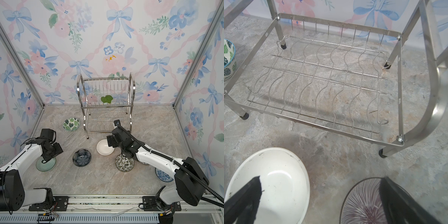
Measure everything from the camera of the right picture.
Aiming the end effector at the white bowl at (277, 184) requires, in the camera image, a move down.
For the fingertips to be even with the white bowl at (277, 184), the arm must advance 87 mm.
To be in line with the white bowl at (277, 184), the fingertips should slide 76 mm left.
The purple bowl at (362, 203) lies to the gripper's right.
